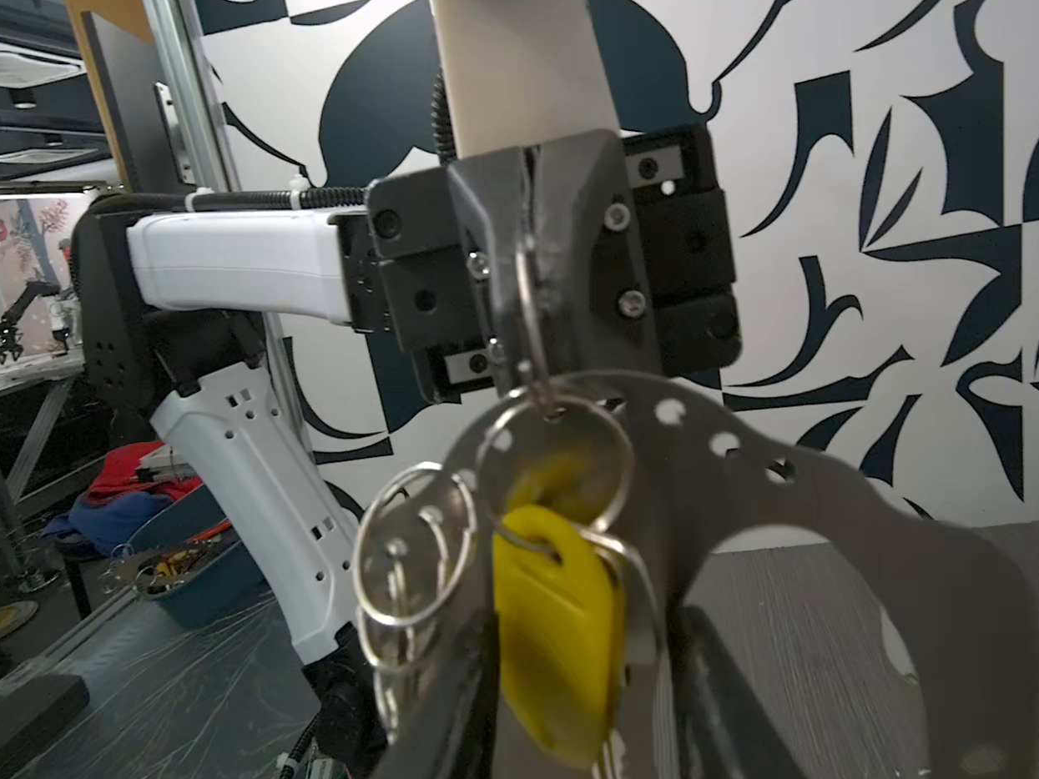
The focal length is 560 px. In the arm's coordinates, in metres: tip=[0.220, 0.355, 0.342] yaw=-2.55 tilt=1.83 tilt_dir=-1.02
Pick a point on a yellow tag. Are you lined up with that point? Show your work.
Yellow tag: at (543, 658)
Going straight down, the gripper lands at: (581, 632)
Error right in the image ≈ -0.004 m
Error up in the image ≈ -0.010 m
Image right, in the arm's axes = (cos(yaw), sin(yaw)) = (cos(-2.55), sin(-2.55)) = (-0.830, -0.558)
Image up, in the arm's axes = (-sin(yaw), cos(yaw)) = (0.558, -0.830)
Move = error right * image right + error up * image up = -0.004 * (-0.830, -0.558) + (-0.010) * (0.558, -0.830) = (-0.002, 0.011) m
New position = tip + move = (0.220, 0.355) + (-0.002, 0.011) = (0.218, 0.366) m
Length of the move = sqrt((-0.002)^2 + 0.011^2) = 0.011 m
Lined up (within 0.02 m)? 0.011 < 0.02, so yes
